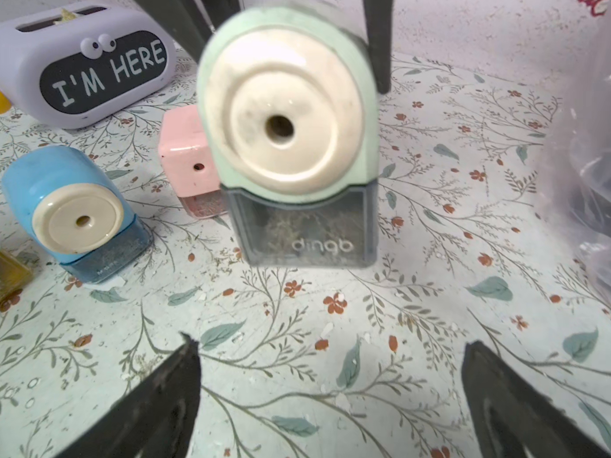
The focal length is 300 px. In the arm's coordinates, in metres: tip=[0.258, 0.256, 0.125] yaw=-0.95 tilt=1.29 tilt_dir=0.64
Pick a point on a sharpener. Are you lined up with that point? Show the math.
Sharpener: pixel (70, 208)
Spot straight below the gripper: (346, 441)
Gap right in the image ≈ -0.177 m
Gap up in the image ≈ 0.100 m
Image right, in the arm's axes = (cos(yaw), sin(yaw)) = (cos(-0.95), sin(-0.95)) = (0.582, -0.813)
Image up, in the arm's axes = (-sin(yaw), cos(yaw)) = (0.813, 0.582)
Move = gap right × image right + gap up × image up = -0.177 × (0.582, -0.813) + 0.100 × (0.813, 0.582) = (-0.022, 0.202) m
New position = tip + move = (0.258, 0.256) + (-0.022, 0.202) = (0.236, 0.458) m
Distance to move = √((-0.022)² + 0.202²) = 0.203 m
Lined up (within 0.02 m)? 0.203 ≥ 0.02, so no
